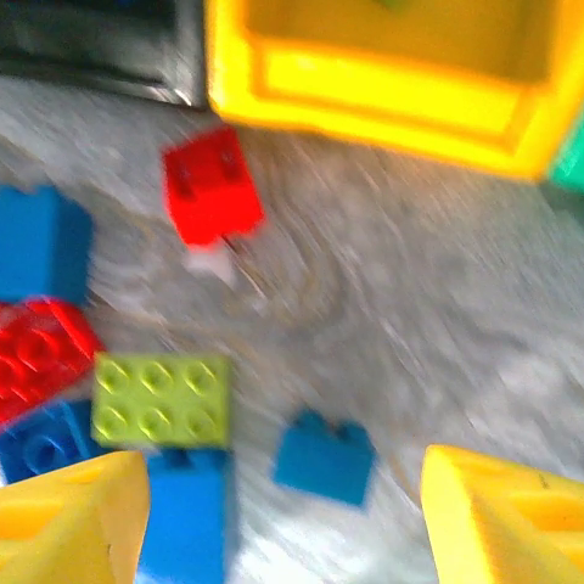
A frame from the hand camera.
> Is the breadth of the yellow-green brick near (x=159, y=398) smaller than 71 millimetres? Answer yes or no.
yes
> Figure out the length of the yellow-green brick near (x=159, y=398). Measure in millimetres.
50
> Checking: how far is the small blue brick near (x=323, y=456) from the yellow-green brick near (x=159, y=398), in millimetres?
61
